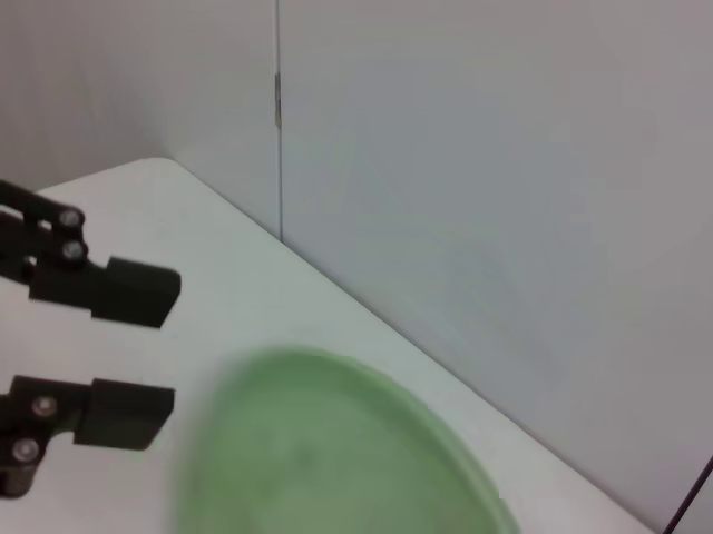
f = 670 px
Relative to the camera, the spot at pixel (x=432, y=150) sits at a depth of 17.4 inches.
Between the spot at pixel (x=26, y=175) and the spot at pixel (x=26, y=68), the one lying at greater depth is the spot at pixel (x=26, y=175).
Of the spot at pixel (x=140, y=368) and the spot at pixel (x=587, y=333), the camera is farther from the spot at pixel (x=140, y=368).
